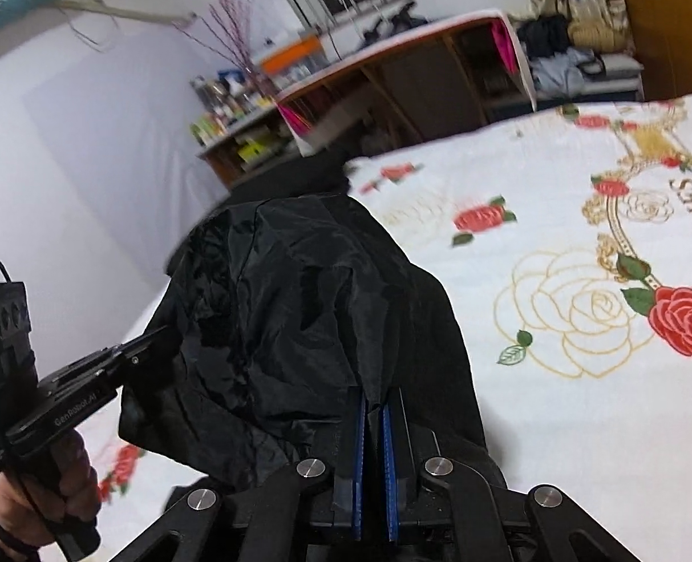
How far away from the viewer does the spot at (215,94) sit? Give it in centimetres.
168.6 cm.
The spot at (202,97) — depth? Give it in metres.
1.685 m.
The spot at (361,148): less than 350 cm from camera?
Yes.
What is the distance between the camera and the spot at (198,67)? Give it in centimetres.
164.8 cm.
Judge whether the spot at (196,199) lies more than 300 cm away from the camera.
No.
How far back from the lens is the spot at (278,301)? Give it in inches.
5.9 in.
